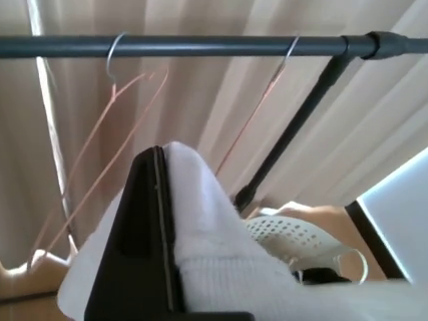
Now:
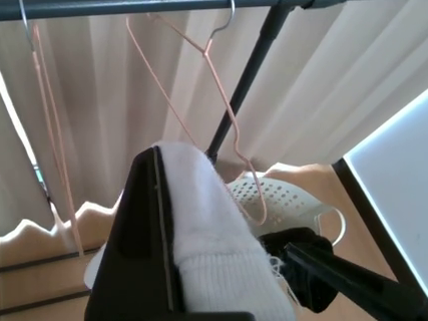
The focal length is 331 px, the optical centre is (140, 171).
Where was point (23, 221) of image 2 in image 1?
[39, 251]
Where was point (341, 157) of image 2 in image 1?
[354, 200]
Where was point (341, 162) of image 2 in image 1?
[354, 204]
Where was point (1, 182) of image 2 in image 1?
[25, 210]
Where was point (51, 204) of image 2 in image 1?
[70, 236]
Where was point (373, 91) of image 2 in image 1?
[389, 137]
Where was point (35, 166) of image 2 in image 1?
[63, 195]
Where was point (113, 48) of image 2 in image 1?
[155, 86]
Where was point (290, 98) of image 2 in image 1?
[311, 140]
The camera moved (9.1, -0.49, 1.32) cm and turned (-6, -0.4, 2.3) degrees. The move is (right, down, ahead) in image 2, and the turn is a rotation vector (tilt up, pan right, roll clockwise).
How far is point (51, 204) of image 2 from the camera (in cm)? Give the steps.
Same point in image 1: (70, 236)
Lens distortion: small
Without the rotation = (70, 236) rotated by (6, 0.4, -2.3) degrees = (75, 203)
Shift in x = 75 − 51 = 24 px
Pixels from centre = 75 − 140 = -65 px
Depth = (focal length × move right − pixels from centre × move ahead) ÷ shift = (331 × 9.1 − (-65) × 1.32) ÷ 24 = (3012.1 − (-85.8)) ÷ 24 = 3097.9 ÷ 24 = 129.1 cm
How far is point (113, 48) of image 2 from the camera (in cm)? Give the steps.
Same point in image 1: (155, 86)
Lens distortion: small
Without the rotation = (155, 86) rotated by (6, 0.4, -2.3) degrees = (154, 47)
Shift in x = 154 − 113 = 41 px
Pixels from centre = 154 − 140 = 14 px
Depth = (focal length × move right − pixels from centre × move ahead) ÷ shift = (331 × 9.1 − 14 × 1.32) ÷ 41 = (3012.1 − 18.48) ÷ 41 = 2993.62 ÷ 41 = 73.0 cm
